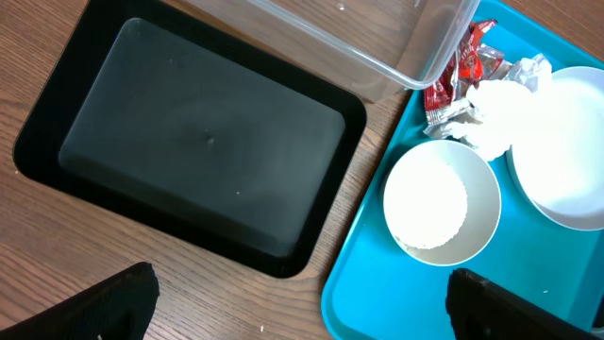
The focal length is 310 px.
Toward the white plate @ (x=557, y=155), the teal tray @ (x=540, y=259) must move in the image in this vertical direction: up.
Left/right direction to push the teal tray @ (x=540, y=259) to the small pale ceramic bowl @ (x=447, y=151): left.
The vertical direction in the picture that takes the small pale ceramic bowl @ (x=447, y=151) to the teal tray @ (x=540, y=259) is down.
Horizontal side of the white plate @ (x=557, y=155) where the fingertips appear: left
